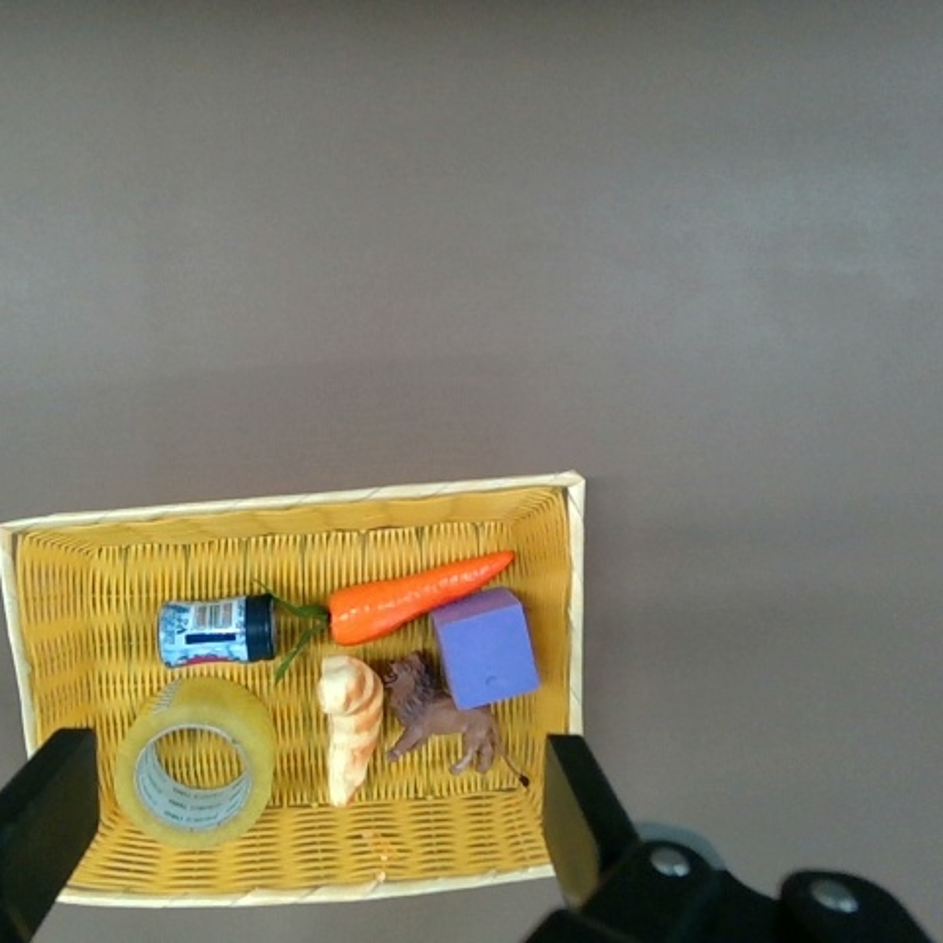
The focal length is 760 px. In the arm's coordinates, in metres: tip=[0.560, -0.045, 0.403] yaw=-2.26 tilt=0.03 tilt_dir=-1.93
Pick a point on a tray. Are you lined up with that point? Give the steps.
Tray: at (297, 507)
Spot straight below the gripper: (341, 509)
Error right in the picture: about -0.029 m
Error up in the picture: about 0.002 m
Picture right, in the arm's axes = (cos(yaw), sin(yaw)) = (cos(-2.26), sin(-2.26)) = (-0.636, -0.772)
Picture up, in the arm's axes = (-sin(yaw), cos(yaw)) = (0.772, -0.636)
Move = error right * picture right + error up * picture up = -0.029 * (-0.636, -0.772) + 0.002 * (0.772, -0.636) = (0.020, 0.021) m
New position = tip + move = (0.560, -0.045) + (0.020, 0.021) = (0.580, -0.024) m
Length of the move = sqrt(0.020^2 + 0.021^2) = 0.029 m
Lined up (within 0.02 m)? 0.029 >= 0.02, so no
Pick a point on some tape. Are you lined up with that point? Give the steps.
Tape: at (197, 702)
Spot straight below the gripper: (341, 509)
Error right in the picture: about -0.103 m
Error up in the picture: about -0.137 m
Picture right, in the arm's axes = (cos(yaw), sin(yaw)) = (cos(-2.26), sin(-2.26)) = (-0.636, -0.772)
Picture up, in the arm's axes = (-sin(yaw), cos(yaw)) = (0.772, -0.636)
Move = error right * picture right + error up * picture up = -0.103 * (-0.636, -0.772) + (-0.137) * (0.772, -0.636) = (-0.040, 0.167) m
New position = tip + move = (0.560, -0.045) + (-0.040, 0.167) = (0.520, 0.122) m
Length of the move = sqrt((-0.040)^2 + 0.167^2) = 0.172 m
Lined up (within 0.02 m)? 0.172 >= 0.02, so no
